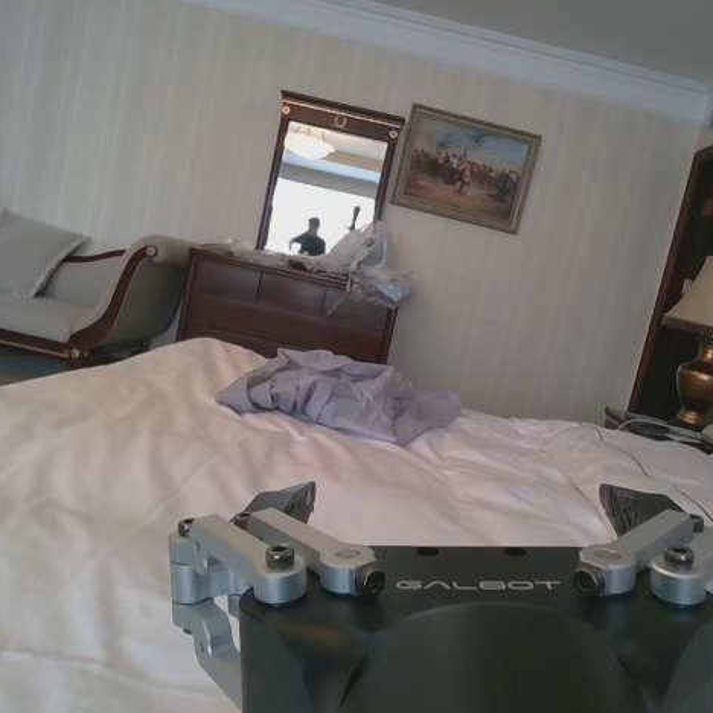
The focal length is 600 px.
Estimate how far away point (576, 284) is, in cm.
372.1
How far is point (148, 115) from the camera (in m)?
3.55
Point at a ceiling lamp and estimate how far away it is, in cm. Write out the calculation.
Pixel: (308, 147)
Edges: (287, 136), (329, 155)
Size in pixels = √((329 - 287)² + (155 - 136)²) = 46 px
Real size ≈ 27.0 cm
Depth = focal length · real size / size in pixels = 600 · 27.0 / 46 = 352.2 cm
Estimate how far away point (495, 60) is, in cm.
355.8
